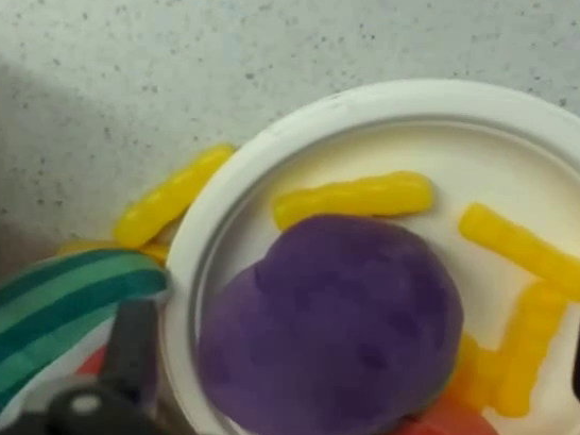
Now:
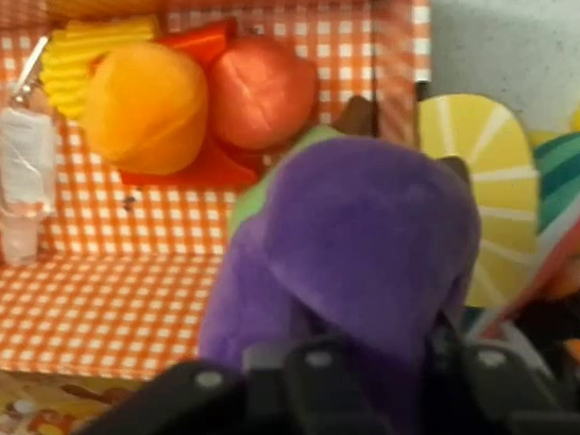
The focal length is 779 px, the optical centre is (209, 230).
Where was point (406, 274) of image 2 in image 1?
moved
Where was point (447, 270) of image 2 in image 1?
moved
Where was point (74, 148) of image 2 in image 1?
out of view
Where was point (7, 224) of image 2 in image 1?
out of view
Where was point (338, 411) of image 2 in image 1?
on the gripper
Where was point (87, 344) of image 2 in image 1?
out of view
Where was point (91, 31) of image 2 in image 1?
out of view
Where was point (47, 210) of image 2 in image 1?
out of view
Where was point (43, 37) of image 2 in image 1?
out of view
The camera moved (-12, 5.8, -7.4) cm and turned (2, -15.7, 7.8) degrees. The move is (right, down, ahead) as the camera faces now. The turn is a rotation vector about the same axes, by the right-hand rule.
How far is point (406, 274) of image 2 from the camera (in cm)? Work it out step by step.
In image 1: it moved, so can't triangulate
Depth ≈ 14.6 cm
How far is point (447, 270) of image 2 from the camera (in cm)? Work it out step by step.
In image 1: it moved, so can't triangulate
Depth ≈ 15.3 cm
